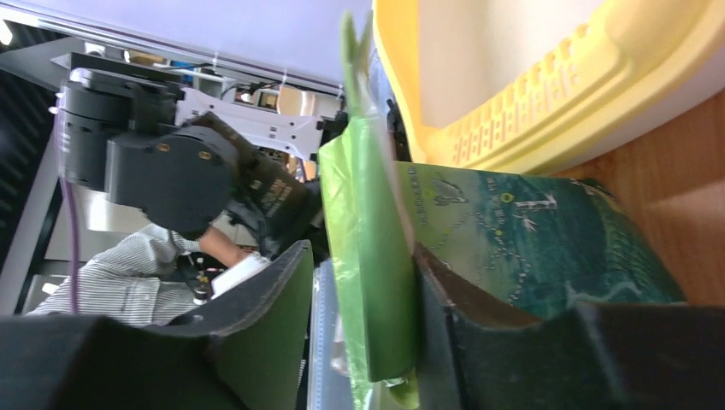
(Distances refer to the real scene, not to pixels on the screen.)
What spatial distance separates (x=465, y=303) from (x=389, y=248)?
0.044 meters

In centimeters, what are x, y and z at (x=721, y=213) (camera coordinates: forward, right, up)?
(20.7, 20.6, -0.6)

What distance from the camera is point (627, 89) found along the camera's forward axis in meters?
0.183

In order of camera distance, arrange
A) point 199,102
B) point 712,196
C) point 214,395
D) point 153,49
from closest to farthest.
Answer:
point 214,395, point 712,196, point 199,102, point 153,49

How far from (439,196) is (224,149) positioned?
144 millimetres

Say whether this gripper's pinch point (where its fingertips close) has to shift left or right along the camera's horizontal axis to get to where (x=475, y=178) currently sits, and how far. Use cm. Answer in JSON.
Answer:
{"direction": "right", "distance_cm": 6.1}

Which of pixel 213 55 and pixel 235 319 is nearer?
pixel 235 319

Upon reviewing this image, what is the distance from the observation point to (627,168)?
25.9 centimetres

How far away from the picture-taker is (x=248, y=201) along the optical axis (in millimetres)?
291

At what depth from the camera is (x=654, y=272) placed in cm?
18.0

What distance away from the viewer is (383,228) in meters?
0.123

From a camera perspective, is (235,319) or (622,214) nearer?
(235,319)

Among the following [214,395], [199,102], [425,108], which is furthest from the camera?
[199,102]

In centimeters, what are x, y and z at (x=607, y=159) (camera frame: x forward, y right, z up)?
(27.3, 18.7, 3.3)

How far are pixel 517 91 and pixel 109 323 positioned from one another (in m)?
0.259

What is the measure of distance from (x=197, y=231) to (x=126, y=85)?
11.9 centimetres

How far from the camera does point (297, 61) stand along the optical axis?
2.804ft

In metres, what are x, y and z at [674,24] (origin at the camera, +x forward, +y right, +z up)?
(0.164, 0.142, 0.080)

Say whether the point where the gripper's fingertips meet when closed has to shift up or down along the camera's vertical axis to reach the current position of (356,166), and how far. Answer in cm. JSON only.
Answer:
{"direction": "up", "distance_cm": 3.0}

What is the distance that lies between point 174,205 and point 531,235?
0.207 meters

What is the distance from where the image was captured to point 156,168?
0.222m

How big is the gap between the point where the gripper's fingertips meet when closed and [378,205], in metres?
0.031

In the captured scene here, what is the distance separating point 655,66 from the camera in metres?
0.173

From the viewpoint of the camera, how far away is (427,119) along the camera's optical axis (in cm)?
38.4

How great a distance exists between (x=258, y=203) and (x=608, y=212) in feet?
0.769

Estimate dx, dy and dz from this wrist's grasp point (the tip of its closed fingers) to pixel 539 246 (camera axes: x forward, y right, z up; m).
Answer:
(0.031, 0.090, -0.004)

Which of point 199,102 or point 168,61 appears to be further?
point 168,61
